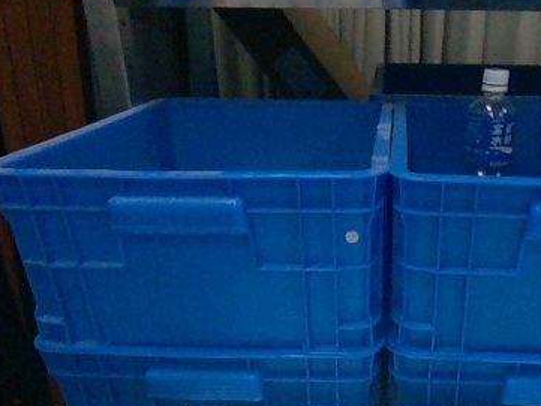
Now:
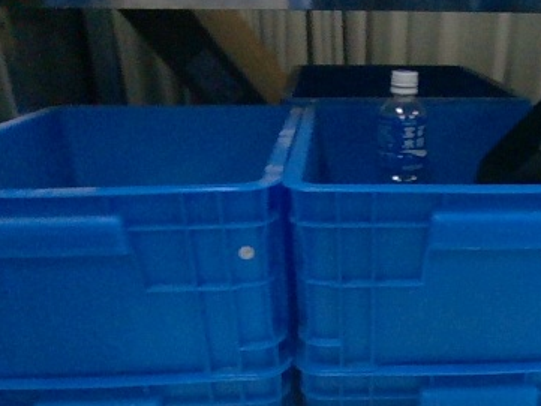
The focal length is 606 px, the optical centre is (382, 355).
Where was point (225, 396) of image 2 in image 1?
[320, 373]
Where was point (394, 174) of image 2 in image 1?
[481, 170]
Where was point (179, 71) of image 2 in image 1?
[267, 67]
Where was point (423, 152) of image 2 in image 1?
[509, 149]
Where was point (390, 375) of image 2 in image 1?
[478, 361]
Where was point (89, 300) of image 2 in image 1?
[205, 275]
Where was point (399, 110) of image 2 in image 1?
[488, 107]
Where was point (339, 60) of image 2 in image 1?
[415, 59]
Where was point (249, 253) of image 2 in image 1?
[354, 238]
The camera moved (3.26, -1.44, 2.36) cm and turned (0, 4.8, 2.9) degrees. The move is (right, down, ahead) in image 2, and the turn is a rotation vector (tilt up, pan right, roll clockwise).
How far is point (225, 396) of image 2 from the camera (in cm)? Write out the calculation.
Same point in image 1: (320, 373)
Lens distortion: small
Without the rotation = (320, 373) rotated by (0, -4.8, -2.9) degrees = (269, 378)
Disparity in x = 269 - 225 = 44 px
Pixels from centre = 269 - 382 = -113 px
Depth = (focal length · move right - pixels from centre · move ahead) / disparity = (606 · 3.26 - (-113) · 2.36) / 44 = (1975.56 - (-266.68)) / 44 = 2242.24 / 44 = 51.0 cm
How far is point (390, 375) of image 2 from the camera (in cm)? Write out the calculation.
Same point in image 1: (478, 361)
Lens distortion: small
Without the rotation = (478, 361) rotated by (0, -4.8, -2.9) degrees = (427, 357)
Disparity in x = 427 - 390 = 37 px
Pixels from centre = 427 - 382 = 45 px
Depth = (focal length · move right - pixels from centre · move ahead) / disparity = (606 · 3.26 - 45 · 2.36) / 37 = (1975.56 - 106.2) / 37 = 1869.36 / 37 = 50.5 cm
